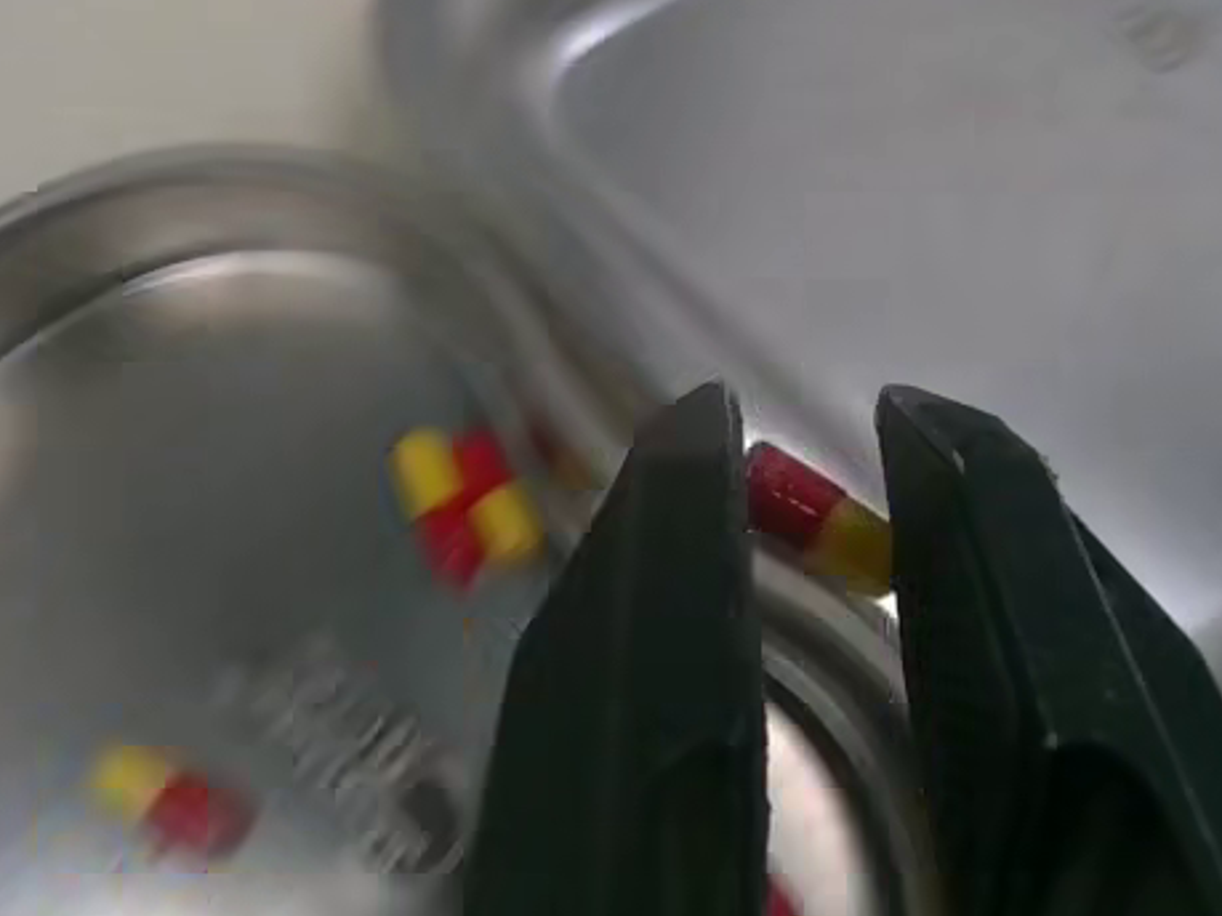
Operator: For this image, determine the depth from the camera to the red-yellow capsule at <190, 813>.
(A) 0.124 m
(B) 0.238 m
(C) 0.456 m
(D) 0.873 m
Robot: A
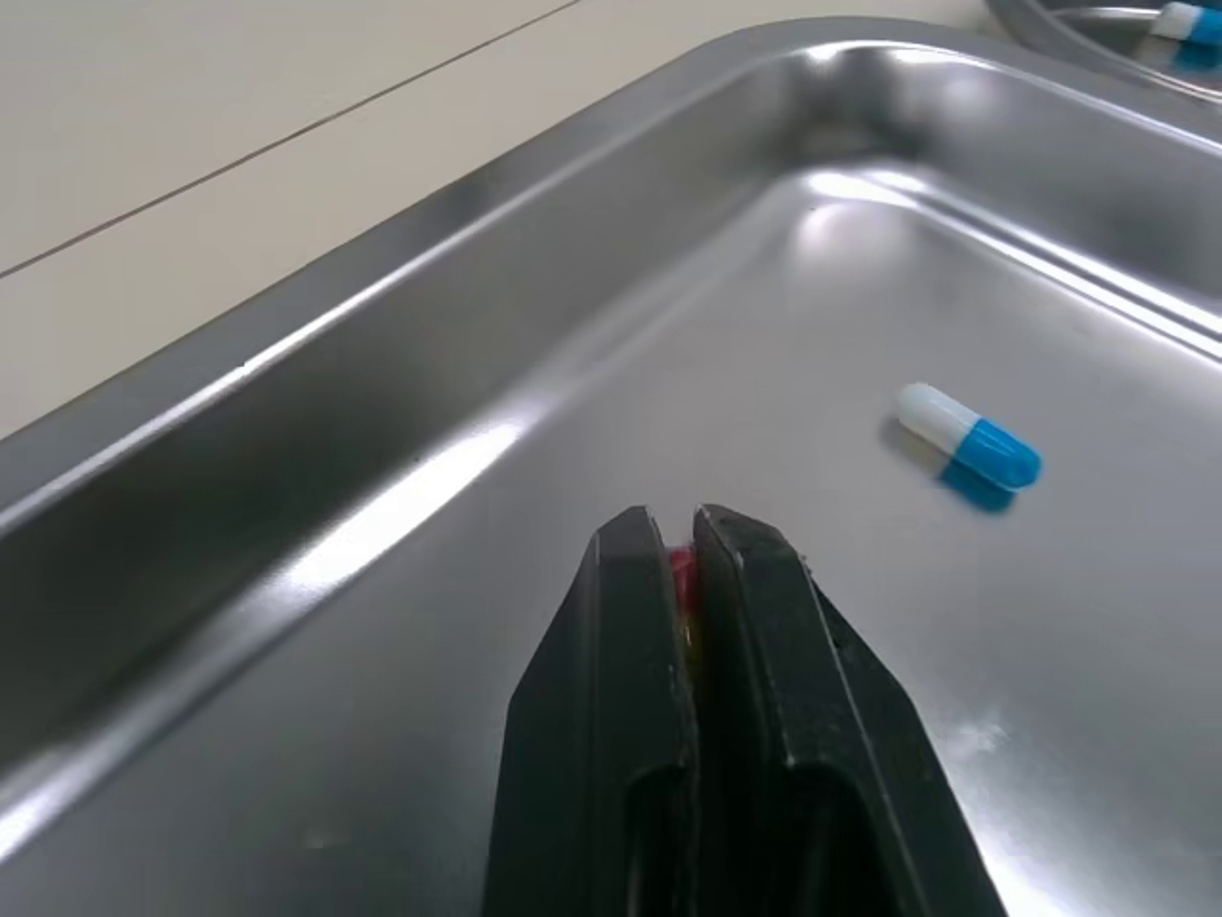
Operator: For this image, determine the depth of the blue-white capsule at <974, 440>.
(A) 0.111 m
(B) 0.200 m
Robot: A
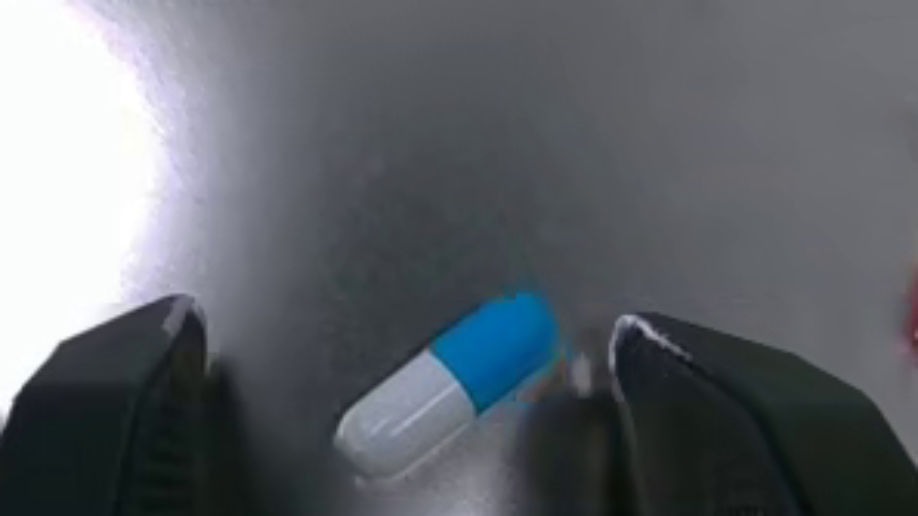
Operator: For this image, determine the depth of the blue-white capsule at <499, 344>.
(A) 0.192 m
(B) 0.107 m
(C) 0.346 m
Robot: B
